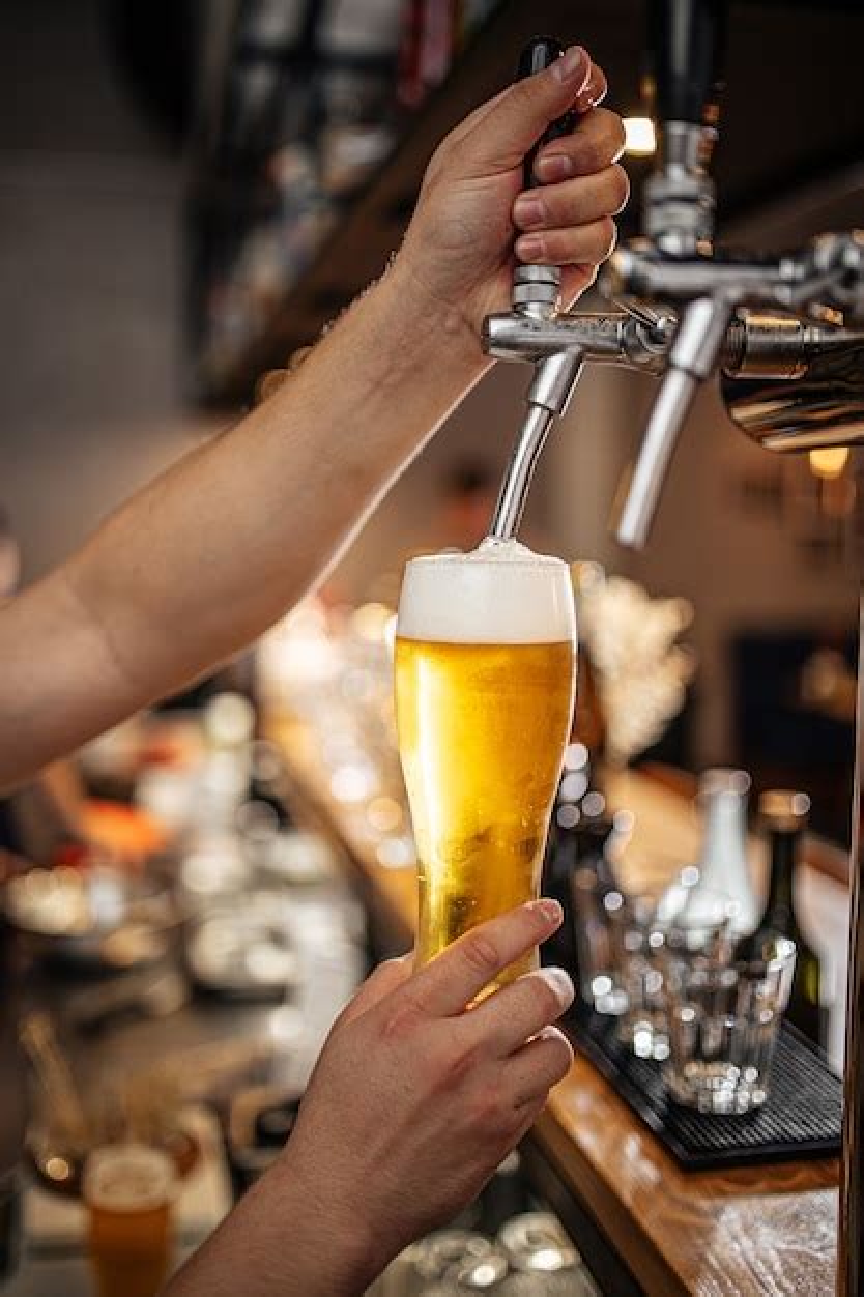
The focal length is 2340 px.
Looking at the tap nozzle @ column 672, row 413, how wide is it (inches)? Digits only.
0.6

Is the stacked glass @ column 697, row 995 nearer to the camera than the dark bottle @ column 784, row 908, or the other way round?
stacked glass

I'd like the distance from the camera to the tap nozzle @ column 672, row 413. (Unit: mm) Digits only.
1069

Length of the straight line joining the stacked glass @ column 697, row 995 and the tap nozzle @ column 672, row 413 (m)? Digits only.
0.570

